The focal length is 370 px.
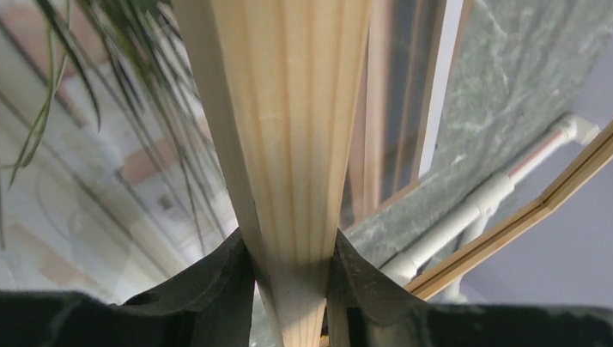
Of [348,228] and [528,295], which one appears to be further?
[528,295]

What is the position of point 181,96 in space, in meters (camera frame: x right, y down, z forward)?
(-0.055, -0.034, 0.164)

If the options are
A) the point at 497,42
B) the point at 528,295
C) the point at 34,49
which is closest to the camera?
the point at 34,49

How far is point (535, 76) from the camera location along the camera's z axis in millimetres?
406

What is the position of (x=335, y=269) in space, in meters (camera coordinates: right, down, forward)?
(0.008, 0.025, 0.096)

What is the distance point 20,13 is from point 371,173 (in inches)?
9.40

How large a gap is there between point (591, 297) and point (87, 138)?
2.880ft

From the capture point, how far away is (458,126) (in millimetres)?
360

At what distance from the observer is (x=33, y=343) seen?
0.031 metres

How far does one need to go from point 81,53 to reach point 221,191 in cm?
10.0

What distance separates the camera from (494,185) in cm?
50.7

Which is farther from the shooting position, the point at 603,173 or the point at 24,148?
the point at 603,173

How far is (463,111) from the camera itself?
0.347 m

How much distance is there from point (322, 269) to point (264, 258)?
2.3 cm

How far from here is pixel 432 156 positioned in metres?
0.353

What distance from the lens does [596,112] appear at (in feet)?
1.783

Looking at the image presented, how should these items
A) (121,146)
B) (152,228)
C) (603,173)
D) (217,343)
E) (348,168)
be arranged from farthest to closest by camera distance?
1. (603,173)
2. (348,168)
3. (152,228)
4. (121,146)
5. (217,343)

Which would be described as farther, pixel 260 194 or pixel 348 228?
pixel 348 228

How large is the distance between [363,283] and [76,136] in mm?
129

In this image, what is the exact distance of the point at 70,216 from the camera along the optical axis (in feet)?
0.547

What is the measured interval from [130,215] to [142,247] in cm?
2.7

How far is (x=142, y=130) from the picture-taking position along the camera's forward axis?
0.163m

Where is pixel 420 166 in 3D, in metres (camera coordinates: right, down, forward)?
(0.107, -0.007, 0.349)
